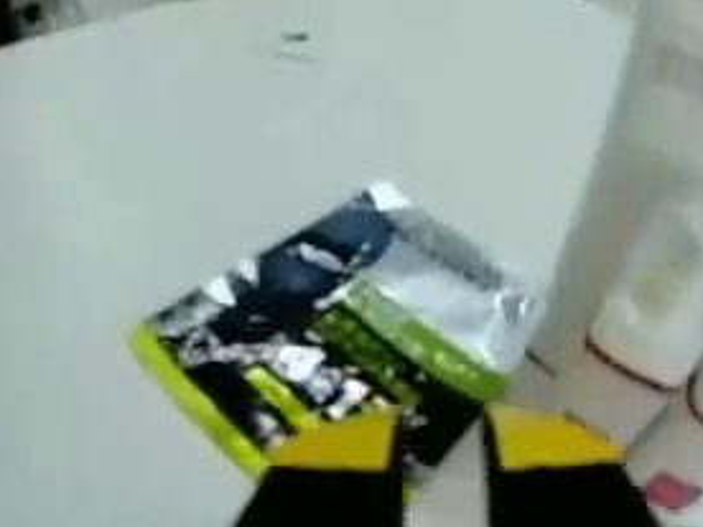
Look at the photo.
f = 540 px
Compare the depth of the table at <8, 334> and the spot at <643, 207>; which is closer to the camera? the spot at <643, 207>
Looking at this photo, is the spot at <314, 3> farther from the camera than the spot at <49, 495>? yes
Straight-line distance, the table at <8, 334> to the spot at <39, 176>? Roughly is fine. roughly 11 centimeters
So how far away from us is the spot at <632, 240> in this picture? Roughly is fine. roughly 12 centimeters
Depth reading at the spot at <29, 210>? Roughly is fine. roughly 25 centimeters
